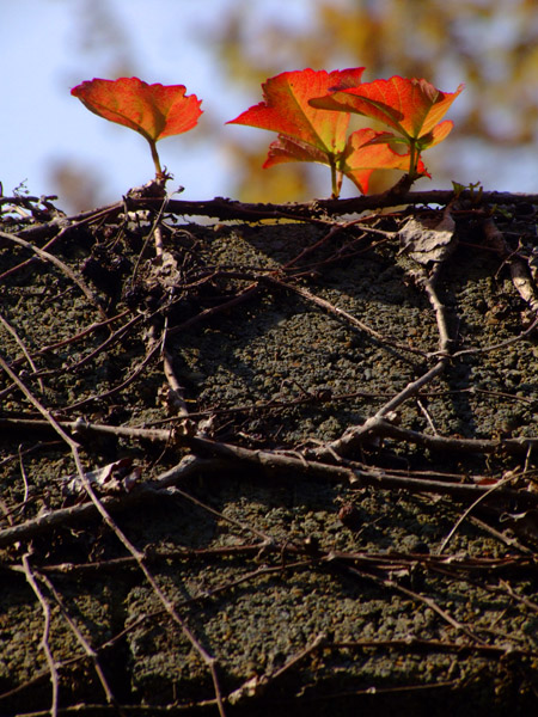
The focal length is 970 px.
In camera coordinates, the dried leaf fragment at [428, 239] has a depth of 32cm.
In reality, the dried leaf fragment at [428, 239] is 2cm wide.
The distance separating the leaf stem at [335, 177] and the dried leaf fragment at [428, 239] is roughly 4cm.
